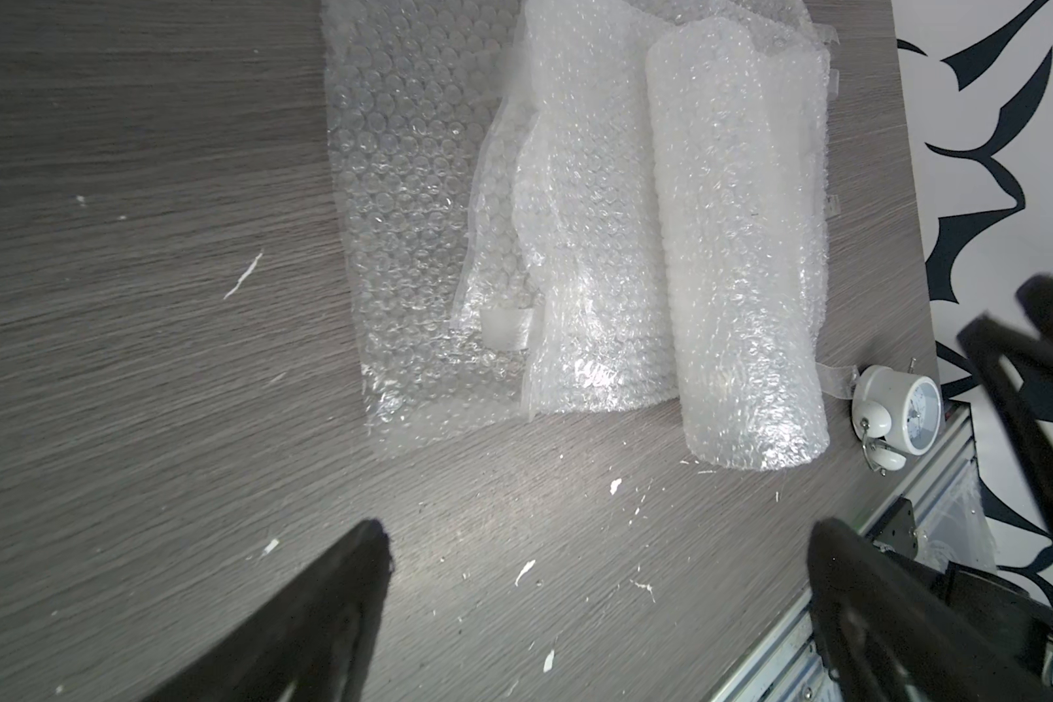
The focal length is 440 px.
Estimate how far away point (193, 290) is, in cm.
18.7
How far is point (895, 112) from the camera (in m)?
0.531
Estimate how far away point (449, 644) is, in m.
0.244
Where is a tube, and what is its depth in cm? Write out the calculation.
Location: (733, 248)
Edge pixels: (725, 19), (765, 469)
Apparent size = sqrt((765 - 725)^2 + (469 - 19)^2) = 452 px
Real size: about 26.2 cm
Distance = focal length * real size / apparent size = 440 * 26.2 / 452 = 25.5 cm
